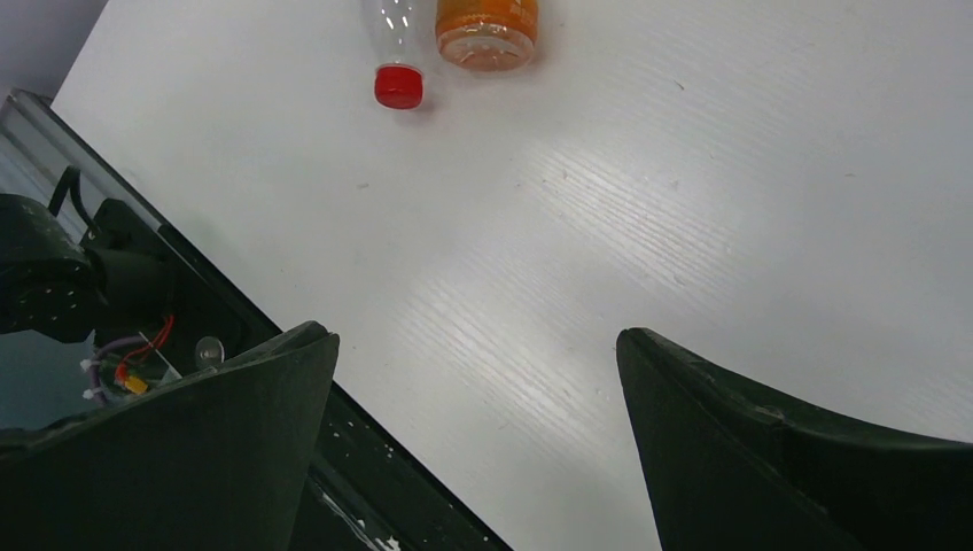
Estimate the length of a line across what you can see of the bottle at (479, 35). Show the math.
Actual size ≈ 6.1 cm
Edge pixels: (436, 35), (537, 35)
Size in pixels = 537 − 436 = 101 px
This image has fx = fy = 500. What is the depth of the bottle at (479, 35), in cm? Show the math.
Depth = focal length × actual size ÷ size in pixels = 500 × 6.1 ÷ 101 = 30.2 cm
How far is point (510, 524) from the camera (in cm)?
32.2
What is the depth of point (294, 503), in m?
0.120
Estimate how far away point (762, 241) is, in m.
0.288
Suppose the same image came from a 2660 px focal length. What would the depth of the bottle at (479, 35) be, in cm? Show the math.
Depth = focal length × actual size ÷ size in pixels = 2660 × 6.1 ÷ 101 = 160.7 cm
